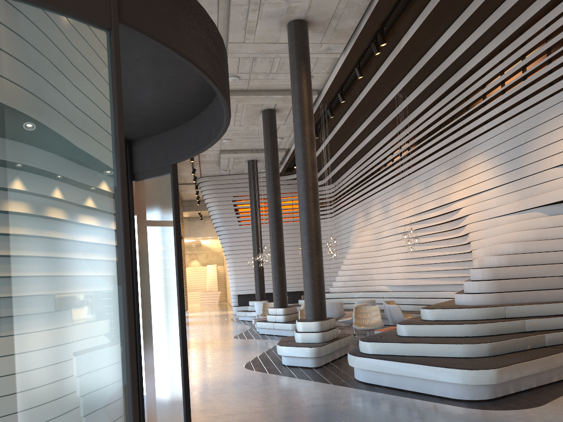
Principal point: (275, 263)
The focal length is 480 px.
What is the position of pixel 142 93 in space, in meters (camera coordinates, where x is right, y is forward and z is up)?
(-0.87, 3.16, 1.11)

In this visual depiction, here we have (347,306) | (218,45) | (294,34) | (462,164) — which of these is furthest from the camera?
(347,306)

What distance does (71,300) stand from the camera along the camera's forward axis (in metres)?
1.57

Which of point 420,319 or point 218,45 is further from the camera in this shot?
point 420,319

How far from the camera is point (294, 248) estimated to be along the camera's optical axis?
21082 mm

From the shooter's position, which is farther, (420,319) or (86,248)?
(420,319)

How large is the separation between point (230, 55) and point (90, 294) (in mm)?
9188

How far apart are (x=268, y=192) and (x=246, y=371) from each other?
6253mm

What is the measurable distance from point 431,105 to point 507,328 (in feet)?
21.5

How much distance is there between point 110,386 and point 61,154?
79cm

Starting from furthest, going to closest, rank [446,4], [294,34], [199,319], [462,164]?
[199,319] → [462,164] → [294,34] → [446,4]

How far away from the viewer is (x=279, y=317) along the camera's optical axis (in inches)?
493

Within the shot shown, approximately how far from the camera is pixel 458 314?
6.69 m

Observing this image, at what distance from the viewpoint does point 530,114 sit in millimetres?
7686

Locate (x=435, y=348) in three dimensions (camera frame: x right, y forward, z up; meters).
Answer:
(1.98, 6.00, -1.06)

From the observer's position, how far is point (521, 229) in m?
7.76

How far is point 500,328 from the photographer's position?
632cm

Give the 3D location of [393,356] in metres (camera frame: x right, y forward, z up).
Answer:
(1.51, 6.24, -1.20)

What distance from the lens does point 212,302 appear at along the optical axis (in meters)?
33.4

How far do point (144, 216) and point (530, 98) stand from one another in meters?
6.61

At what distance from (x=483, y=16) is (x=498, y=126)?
1828mm

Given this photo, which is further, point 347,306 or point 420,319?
point 347,306

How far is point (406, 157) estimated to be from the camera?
41.1 feet
